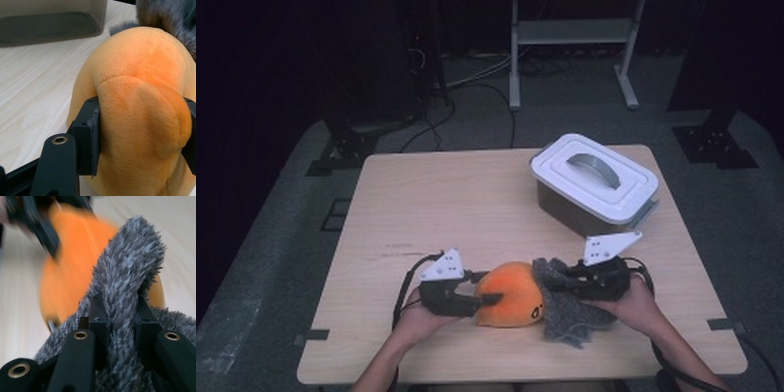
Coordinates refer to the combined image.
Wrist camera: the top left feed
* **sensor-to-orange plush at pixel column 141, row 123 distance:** 3.0 inches.
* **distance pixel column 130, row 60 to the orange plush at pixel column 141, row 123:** 1.2 inches.
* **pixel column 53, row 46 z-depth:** 12.5 inches.
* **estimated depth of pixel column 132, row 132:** 3.0 inches.
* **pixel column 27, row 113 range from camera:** 8.5 inches.
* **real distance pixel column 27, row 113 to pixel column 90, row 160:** 6.3 inches.
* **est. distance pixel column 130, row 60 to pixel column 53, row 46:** 10.1 inches.
